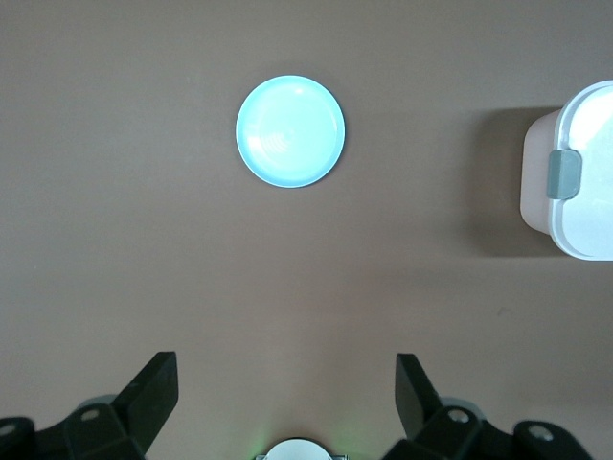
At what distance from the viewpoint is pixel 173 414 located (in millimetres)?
749

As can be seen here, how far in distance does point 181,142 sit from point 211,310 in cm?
31.6

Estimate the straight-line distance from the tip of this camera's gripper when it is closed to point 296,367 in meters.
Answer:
0.59

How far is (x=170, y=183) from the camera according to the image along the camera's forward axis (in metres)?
0.67

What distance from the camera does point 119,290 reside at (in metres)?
0.71

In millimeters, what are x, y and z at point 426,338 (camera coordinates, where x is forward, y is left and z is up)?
(700, -222, -198)

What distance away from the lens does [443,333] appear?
0.70 m

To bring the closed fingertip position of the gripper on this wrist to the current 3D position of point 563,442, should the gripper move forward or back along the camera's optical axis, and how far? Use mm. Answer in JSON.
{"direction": "back", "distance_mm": 72}

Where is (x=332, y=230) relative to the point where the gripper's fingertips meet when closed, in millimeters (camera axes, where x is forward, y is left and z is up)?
(509, -53, 69)

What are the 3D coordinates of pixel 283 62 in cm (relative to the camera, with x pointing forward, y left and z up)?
(62.9, 4.5, 29.1)

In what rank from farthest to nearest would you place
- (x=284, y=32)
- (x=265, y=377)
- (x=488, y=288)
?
(x=265, y=377) → (x=488, y=288) → (x=284, y=32)

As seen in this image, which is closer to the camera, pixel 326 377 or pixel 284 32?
pixel 284 32

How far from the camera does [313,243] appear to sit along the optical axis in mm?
679

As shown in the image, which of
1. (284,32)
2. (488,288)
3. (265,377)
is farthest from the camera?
(265,377)

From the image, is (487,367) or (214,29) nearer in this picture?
(214,29)

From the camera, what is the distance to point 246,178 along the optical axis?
2.178 ft

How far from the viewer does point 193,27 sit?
625mm

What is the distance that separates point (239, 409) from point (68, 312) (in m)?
0.39

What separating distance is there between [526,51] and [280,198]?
480 mm

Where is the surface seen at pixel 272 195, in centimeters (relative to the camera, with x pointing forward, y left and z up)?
(66.7, 6.6, 7.0)

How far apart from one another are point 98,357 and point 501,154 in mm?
852

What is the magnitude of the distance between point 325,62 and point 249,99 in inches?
5.60

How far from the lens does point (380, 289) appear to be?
688 millimetres

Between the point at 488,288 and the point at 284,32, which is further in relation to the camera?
the point at 488,288

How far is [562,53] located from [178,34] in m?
0.64

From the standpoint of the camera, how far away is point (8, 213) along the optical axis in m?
0.69

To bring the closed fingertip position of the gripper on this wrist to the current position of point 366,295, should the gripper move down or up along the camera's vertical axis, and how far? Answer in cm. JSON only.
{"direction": "down", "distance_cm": 5.2}
